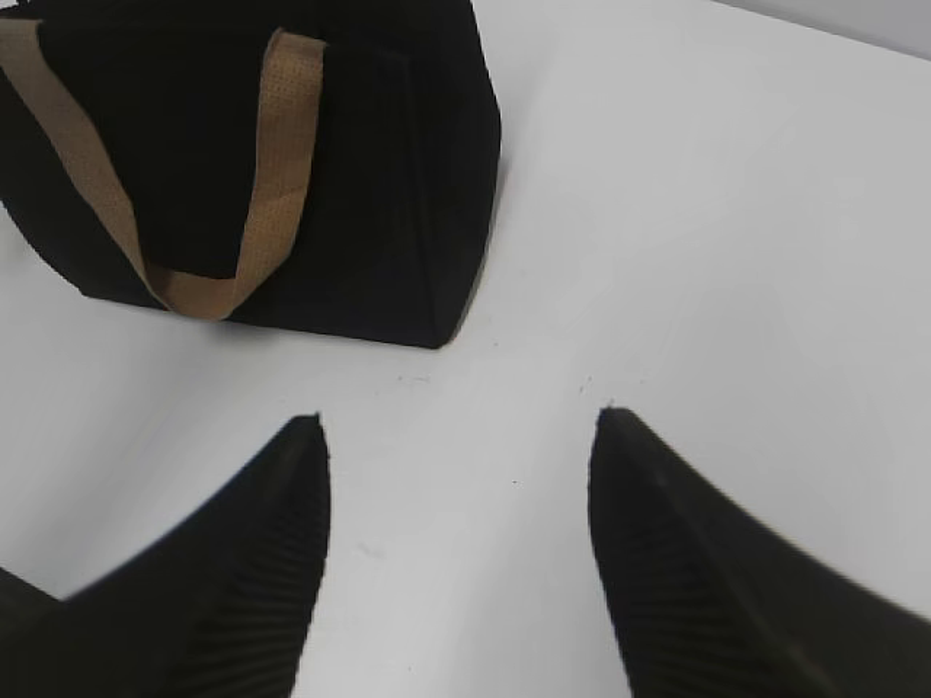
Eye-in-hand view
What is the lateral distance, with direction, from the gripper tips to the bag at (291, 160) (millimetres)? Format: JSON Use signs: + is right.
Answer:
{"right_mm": -75}
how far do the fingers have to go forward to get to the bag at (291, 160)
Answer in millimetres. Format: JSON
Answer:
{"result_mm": 237}
